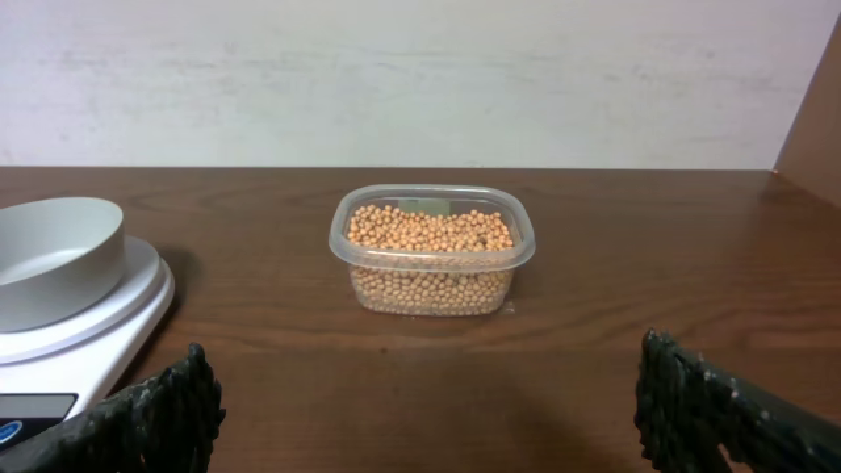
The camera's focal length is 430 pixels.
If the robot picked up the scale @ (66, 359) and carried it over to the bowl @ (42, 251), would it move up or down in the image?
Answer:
Up.
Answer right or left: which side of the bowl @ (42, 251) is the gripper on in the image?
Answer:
Right.
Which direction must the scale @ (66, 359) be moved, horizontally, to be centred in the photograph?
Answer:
Right.
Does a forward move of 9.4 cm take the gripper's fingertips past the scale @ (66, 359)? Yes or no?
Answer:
No.
